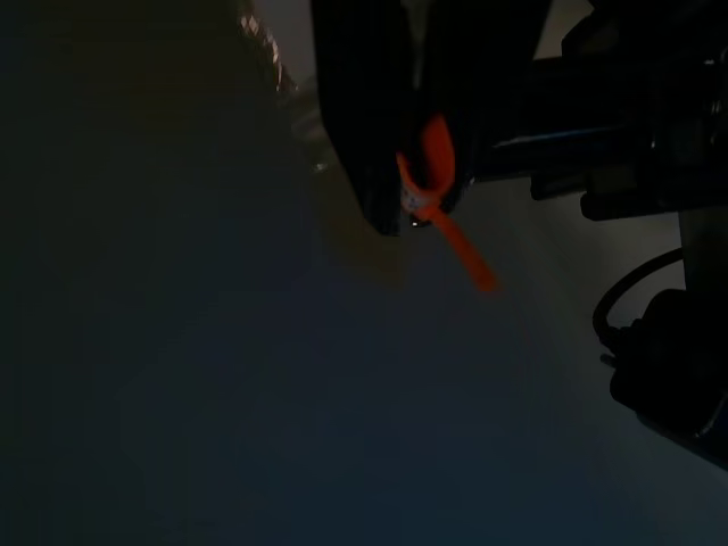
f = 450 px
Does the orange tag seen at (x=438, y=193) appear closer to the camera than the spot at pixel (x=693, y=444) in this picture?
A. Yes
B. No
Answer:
A
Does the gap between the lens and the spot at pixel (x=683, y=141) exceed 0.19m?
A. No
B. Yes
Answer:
A
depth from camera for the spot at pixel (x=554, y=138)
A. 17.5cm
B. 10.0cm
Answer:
B
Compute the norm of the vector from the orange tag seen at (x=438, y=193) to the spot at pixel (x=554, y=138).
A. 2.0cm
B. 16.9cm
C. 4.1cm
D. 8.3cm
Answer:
C
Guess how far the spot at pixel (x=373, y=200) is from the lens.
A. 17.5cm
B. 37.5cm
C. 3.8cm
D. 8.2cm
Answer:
D
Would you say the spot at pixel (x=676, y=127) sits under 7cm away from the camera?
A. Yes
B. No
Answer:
B
